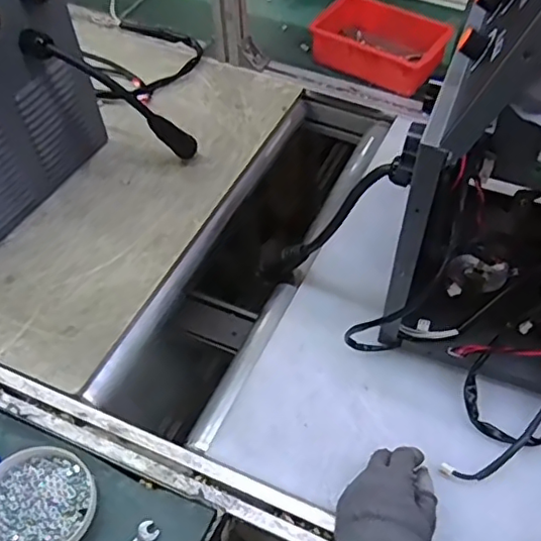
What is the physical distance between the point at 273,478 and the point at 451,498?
0.18m

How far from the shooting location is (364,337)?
665mm

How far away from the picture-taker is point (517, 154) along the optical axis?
535 mm

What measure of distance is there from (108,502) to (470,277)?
44.5 centimetres

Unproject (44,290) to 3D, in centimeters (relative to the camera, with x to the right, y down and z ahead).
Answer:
(-27.0, 2.6, 73.1)

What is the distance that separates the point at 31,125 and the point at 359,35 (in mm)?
558

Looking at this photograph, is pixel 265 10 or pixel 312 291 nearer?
pixel 312 291

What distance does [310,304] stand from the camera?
0.71 meters

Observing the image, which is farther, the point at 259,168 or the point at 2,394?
the point at 259,168

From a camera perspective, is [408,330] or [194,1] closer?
[408,330]

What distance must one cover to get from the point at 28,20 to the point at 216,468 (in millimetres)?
523

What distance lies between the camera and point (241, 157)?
86.0 cm

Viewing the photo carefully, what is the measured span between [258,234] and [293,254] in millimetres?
825

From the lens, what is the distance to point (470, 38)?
470 mm

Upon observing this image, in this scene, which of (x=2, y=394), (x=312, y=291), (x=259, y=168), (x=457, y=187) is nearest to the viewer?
(x=457, y=187)

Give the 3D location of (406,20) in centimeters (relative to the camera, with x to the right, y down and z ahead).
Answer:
(21.7, -39.3, 97.0)

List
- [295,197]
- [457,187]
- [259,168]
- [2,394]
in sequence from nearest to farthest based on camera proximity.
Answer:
[457,187], [2,394], [259,168], [295,197]

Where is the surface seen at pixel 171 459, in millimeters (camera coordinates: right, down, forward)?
(-100, 192, 590)

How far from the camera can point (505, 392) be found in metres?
0.62

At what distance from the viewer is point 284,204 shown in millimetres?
1569

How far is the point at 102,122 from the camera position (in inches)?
34.40

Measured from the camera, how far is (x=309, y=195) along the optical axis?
160.8 cm

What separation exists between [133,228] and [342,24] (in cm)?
51.1
